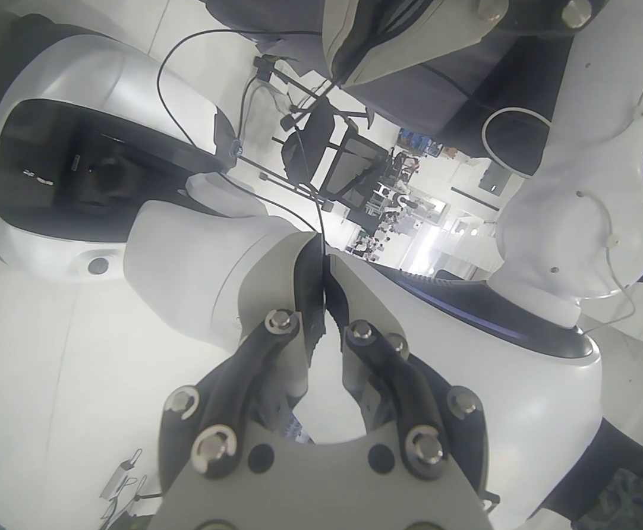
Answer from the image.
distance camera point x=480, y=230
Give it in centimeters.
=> 415.3 centimeters
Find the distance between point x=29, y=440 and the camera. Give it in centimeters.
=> 120.5 centimeters
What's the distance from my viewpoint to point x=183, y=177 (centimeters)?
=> 82.3 centimeters
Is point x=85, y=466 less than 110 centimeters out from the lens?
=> No
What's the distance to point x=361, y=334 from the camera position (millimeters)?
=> 86 millimeters
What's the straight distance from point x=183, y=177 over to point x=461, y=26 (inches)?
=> 34.7 inches
